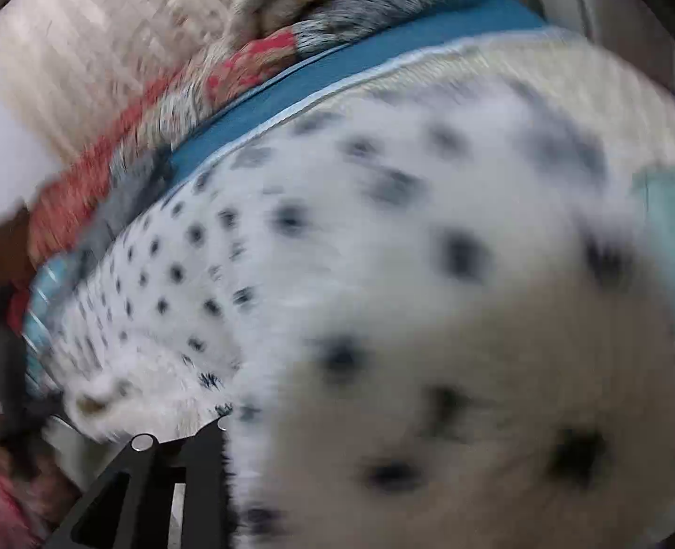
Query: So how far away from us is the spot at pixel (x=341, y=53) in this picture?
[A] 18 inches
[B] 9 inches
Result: A
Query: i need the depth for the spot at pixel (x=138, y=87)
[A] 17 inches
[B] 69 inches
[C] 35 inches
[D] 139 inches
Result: C
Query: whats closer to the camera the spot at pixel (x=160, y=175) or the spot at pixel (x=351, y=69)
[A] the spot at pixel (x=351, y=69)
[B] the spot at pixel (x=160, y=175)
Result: A
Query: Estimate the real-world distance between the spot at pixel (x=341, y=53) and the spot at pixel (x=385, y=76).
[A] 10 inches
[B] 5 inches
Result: A
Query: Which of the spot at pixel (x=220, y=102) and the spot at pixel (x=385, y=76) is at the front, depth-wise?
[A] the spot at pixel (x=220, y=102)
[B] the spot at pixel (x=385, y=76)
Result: B
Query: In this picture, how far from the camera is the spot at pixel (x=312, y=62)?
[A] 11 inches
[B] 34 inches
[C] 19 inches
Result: C
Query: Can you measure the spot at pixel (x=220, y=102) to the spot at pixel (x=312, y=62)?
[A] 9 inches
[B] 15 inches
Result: A
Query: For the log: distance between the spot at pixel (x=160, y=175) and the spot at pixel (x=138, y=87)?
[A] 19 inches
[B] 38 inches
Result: B
